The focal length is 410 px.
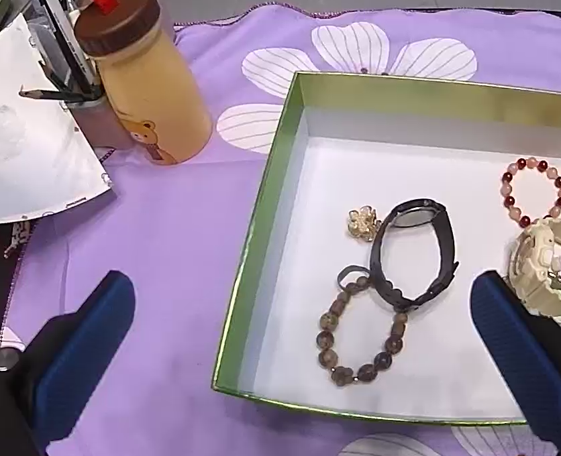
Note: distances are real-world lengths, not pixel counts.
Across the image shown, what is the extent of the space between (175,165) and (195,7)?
109.3 centimetres

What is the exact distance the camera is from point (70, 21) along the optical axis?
288mm

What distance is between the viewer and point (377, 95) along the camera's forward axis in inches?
10.41

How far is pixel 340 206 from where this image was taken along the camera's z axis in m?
0.294

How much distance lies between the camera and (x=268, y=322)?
0.871 feet

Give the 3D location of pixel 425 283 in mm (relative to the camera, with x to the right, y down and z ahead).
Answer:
(94, 39, 259)

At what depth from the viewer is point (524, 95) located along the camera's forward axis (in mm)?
228

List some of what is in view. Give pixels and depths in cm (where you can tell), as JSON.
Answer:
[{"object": "red bead bracelet", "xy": [536, 190]}, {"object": "green-rimmed white box", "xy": [267, 200], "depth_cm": 23.5}, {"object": "gold charm", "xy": [364, 223], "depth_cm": 27.5}, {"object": "brown lid", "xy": [119, 22], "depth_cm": 22.0}, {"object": "cream watch", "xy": [555, 268]}, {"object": "black watch", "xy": [418, 249], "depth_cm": 27.1}]

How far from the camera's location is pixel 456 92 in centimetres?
24.3

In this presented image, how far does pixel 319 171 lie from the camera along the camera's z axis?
30.9 cm

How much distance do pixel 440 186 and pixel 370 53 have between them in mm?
156

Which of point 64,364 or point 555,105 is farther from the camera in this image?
point 555,105

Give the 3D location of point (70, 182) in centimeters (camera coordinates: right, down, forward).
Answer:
(-16.8, -3.1, 29.8)

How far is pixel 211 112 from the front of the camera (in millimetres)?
357

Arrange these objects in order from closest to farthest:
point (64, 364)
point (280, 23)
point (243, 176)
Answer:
point (64, 364)
point (243, 176)
point (280, 23)

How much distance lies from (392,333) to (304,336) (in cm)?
5.5

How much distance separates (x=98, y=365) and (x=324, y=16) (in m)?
0.406

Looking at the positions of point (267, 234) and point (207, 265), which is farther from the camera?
point (207, 265)
